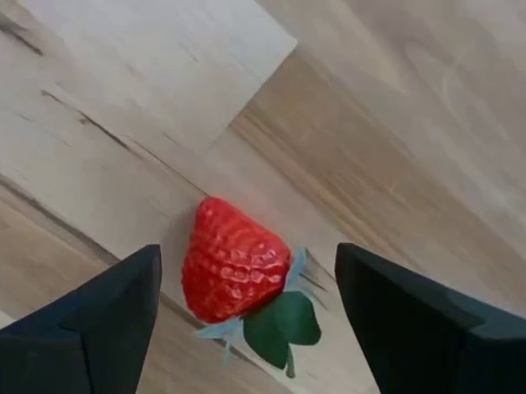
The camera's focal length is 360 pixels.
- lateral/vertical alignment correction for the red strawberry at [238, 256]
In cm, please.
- left 0.6cm / up 1.0cm
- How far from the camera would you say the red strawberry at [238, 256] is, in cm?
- about 9.1cm
